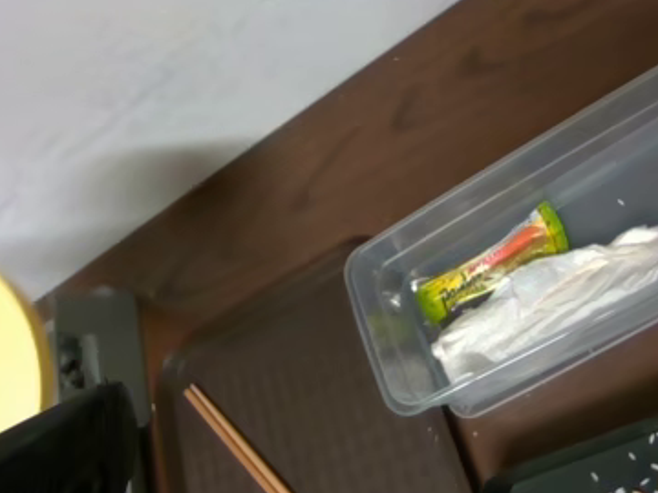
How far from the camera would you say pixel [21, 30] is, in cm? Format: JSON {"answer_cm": 52.9}
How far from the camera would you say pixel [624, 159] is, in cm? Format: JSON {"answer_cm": 44.8}
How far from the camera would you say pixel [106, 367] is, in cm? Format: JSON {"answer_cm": 67.0}
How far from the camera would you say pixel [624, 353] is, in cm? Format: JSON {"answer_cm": 41.6}
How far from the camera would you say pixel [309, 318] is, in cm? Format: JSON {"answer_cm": 59.0}
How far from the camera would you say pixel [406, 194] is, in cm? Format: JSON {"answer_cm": 56.7}
